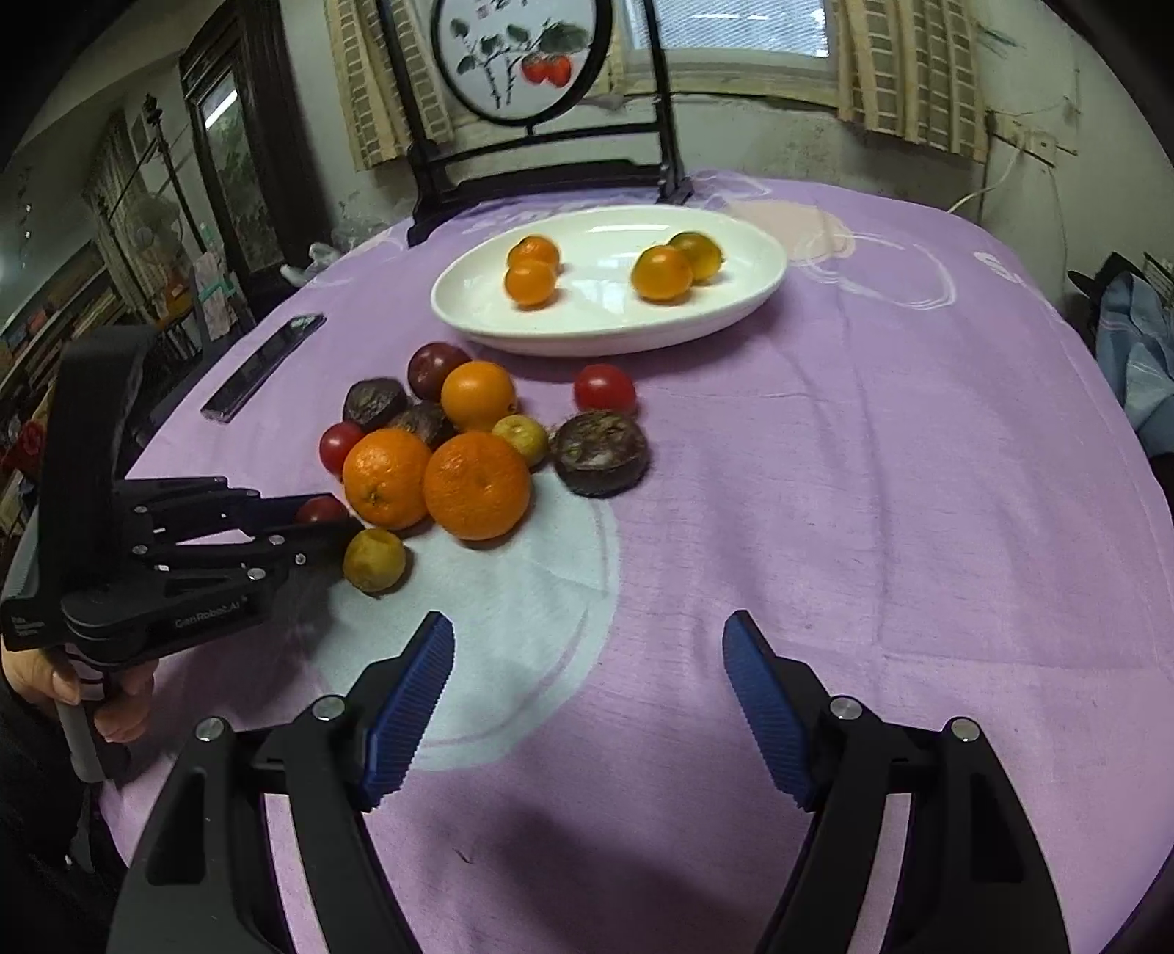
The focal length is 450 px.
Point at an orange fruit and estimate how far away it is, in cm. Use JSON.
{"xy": [475, 481], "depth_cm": 17.0}
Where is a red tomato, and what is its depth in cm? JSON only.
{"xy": [601, 385], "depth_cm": 20.9}
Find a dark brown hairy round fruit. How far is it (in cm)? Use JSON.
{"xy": [601, 448], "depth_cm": 18.7}
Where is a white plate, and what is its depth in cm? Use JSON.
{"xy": [605, 240], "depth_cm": 36.4}
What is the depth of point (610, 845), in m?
0.109
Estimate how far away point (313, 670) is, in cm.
15.9
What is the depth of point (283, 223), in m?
1.079
